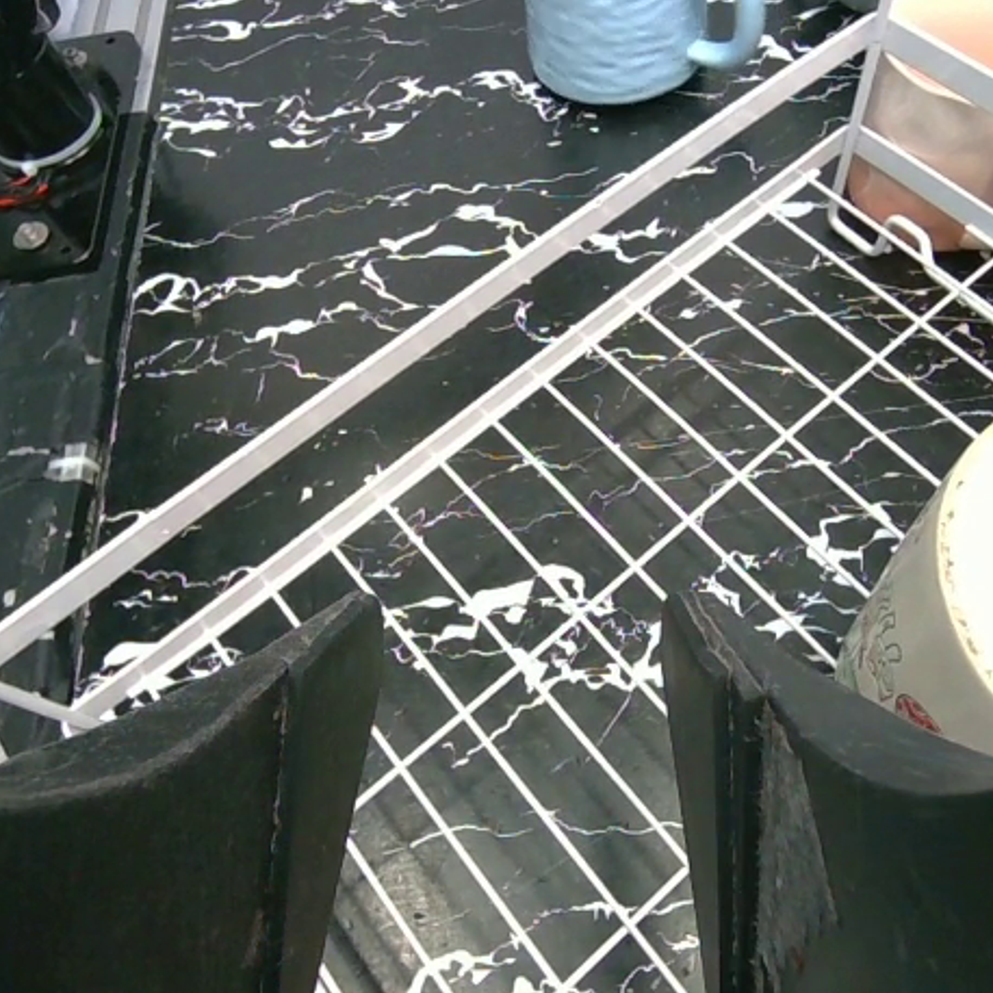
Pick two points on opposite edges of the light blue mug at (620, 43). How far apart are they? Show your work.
True span ≈ 12.5 cm
Edge pixels: (530, 43), (757, 43)
Span in the image = 757 - 530 = 227 px
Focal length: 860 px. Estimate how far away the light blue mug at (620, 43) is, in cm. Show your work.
Distance from the camera = focal length × true span / span in the image = 860 × 12.5 / 227 = 47.4 cm
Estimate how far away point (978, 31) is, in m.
0.378
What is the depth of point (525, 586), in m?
0.354
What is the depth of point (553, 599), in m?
0.350
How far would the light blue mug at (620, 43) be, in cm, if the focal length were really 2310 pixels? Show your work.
Distance from the camera = focal length × true span / span in the image = 2310 × 12.5 / 227 = 127.2 cm
